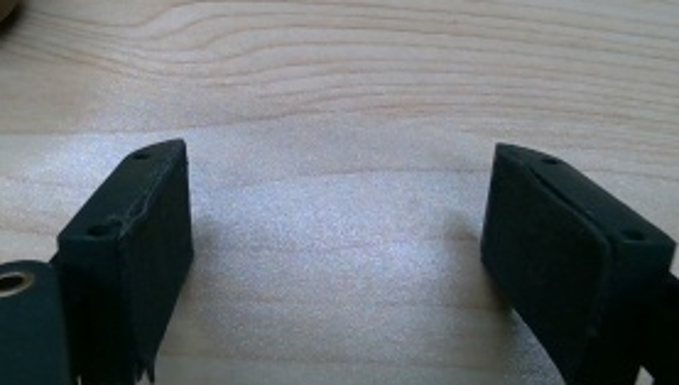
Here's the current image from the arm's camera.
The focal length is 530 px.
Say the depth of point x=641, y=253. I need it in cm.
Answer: It's 6.7 centimetres away.
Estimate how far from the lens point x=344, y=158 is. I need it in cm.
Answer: Looks like 11.7 centimetres.
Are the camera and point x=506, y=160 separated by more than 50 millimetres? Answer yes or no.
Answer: yes
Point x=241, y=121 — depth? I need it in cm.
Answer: It's 11.9 centimetres away.
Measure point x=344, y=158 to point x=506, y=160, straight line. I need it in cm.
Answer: 3.9 centimetres or so.
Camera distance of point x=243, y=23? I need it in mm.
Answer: Estimated at 132 millimetres.
